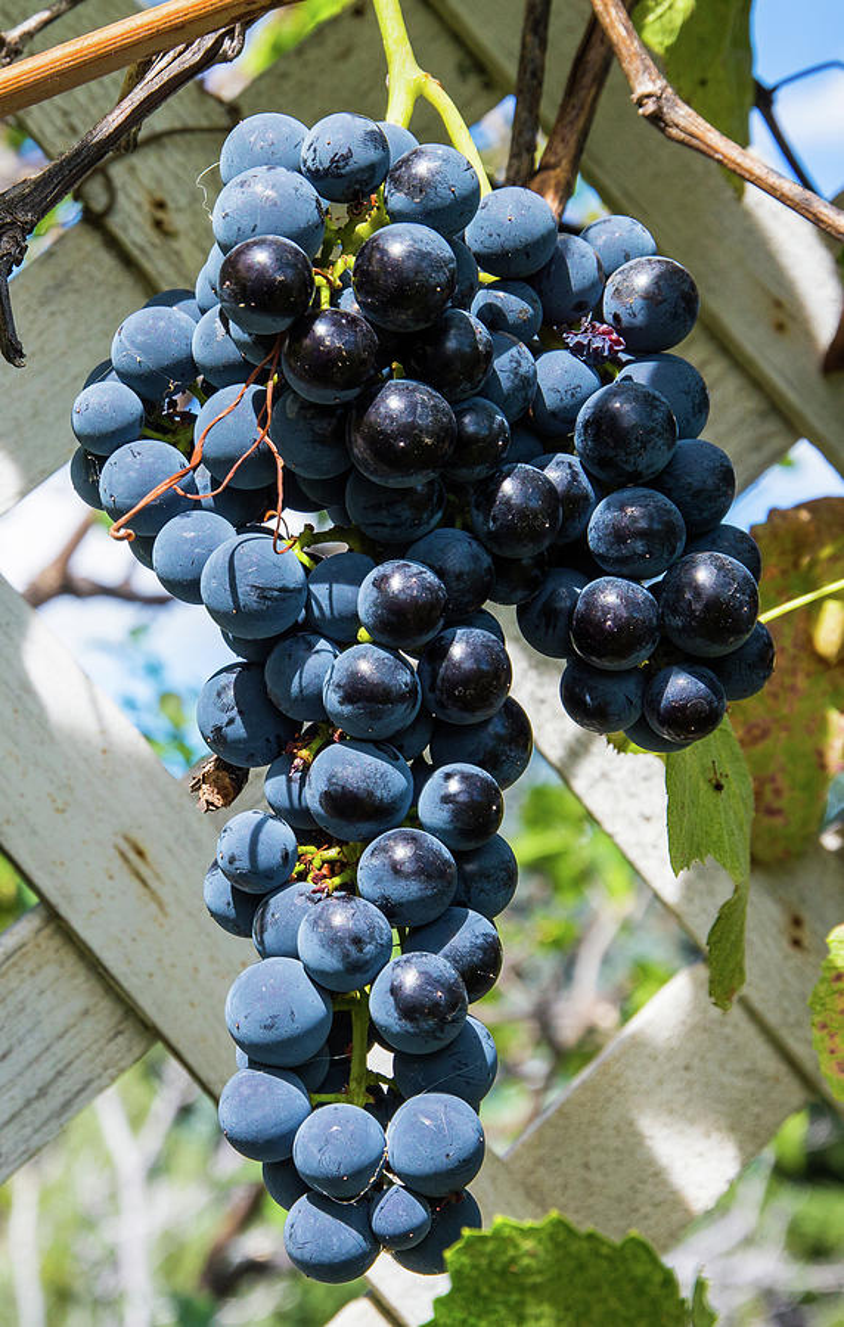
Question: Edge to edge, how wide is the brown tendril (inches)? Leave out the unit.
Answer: 0.9

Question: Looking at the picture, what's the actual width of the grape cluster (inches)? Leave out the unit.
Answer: 4.1

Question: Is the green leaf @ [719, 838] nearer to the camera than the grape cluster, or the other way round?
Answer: grape cluster

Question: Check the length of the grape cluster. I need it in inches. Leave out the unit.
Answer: 7.0

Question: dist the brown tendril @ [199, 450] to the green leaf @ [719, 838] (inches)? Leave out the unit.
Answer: 5.1

